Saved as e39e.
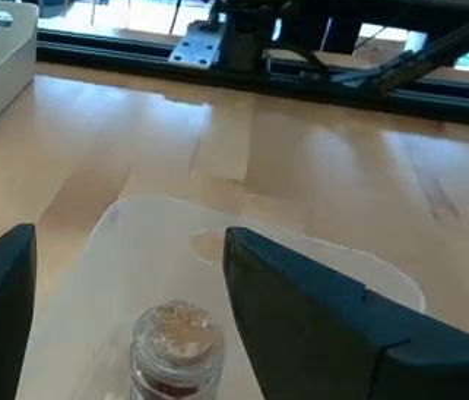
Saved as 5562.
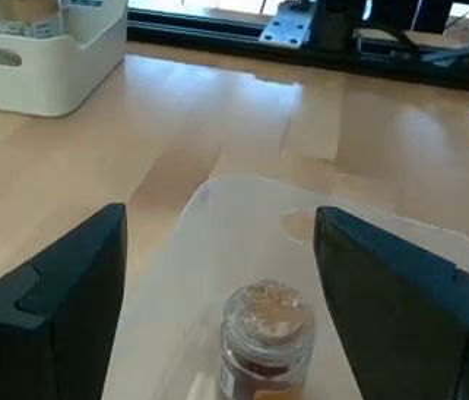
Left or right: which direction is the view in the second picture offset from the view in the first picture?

Left

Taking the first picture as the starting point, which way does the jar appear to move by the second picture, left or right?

Right

